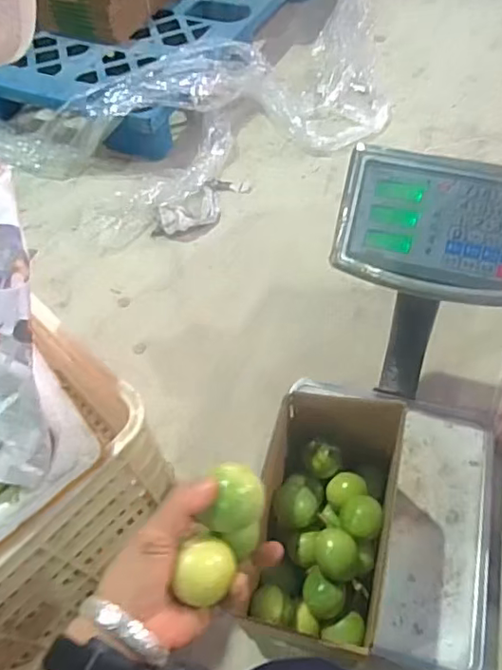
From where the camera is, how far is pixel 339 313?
97.8 cm

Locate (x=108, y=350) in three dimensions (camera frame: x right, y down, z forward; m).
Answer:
(-0.256, 0.027, 1.006)

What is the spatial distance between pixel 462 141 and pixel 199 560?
45.58 inches

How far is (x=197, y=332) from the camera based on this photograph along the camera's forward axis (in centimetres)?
101.0

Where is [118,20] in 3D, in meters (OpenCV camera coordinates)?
(-0.321, -0.762, 1.328)

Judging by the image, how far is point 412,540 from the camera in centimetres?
69.5

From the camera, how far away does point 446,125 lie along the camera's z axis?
4.164 feet

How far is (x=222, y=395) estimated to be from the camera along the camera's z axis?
936mm

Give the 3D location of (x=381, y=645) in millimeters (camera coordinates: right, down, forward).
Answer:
(149, 352, 632)

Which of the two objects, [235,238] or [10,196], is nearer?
[10,196]

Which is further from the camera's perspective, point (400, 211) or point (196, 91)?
point (196, 91)

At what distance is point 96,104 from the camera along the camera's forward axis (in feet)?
4.014

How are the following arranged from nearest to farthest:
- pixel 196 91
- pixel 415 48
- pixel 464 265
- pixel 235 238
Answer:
pixel 464 265 → pixel 235 238 → pixel 196 91 → pixel 415 48

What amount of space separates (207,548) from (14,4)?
47.3cm

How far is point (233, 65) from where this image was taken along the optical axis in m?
1.300

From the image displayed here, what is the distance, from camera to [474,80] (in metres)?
1.358

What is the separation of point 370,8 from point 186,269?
1.039 meters

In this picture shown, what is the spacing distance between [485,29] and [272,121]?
689 mm

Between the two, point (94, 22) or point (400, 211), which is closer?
point (400, 211)

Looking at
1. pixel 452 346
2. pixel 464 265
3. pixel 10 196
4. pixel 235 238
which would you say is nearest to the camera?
pixel 10 196

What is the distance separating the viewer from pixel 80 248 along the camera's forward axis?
1.173 meters

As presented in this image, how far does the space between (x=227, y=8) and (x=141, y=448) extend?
1.259m

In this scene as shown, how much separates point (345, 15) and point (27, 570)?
5.166 feet
